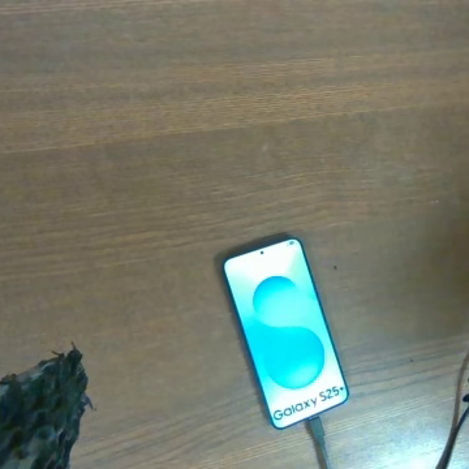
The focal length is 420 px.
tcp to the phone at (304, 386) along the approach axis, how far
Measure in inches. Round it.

8

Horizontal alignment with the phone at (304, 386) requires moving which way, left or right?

right

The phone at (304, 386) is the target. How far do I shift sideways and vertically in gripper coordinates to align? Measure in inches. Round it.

right by 1, down by 8

